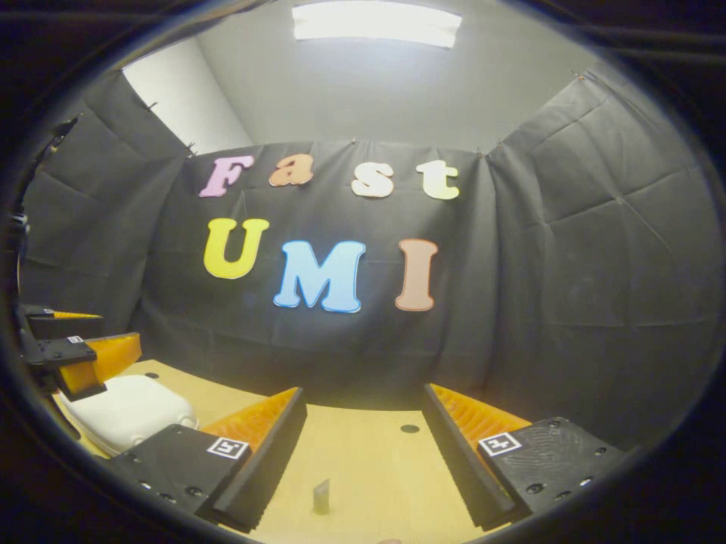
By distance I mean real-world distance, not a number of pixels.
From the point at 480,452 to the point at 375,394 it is 85.3 centimeters.
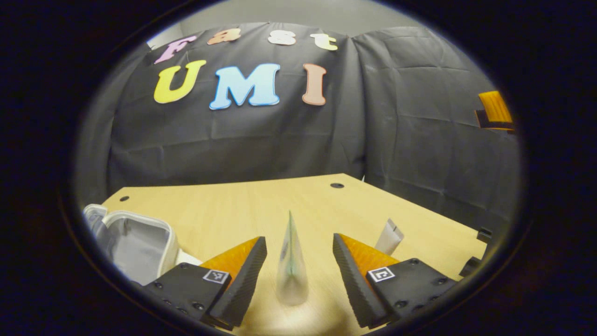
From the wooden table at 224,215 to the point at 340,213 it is 32.0 centimeters.
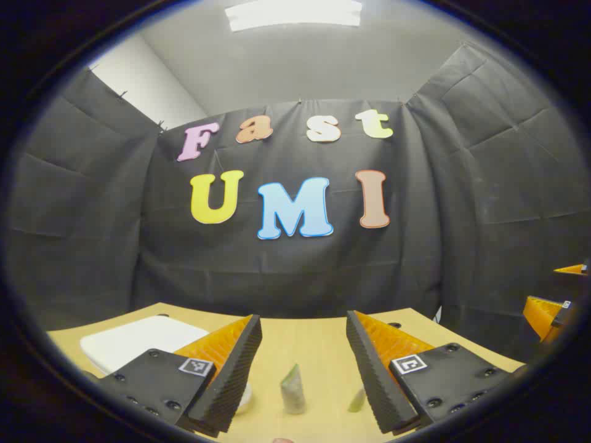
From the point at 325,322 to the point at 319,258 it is 31.6 centimeters.
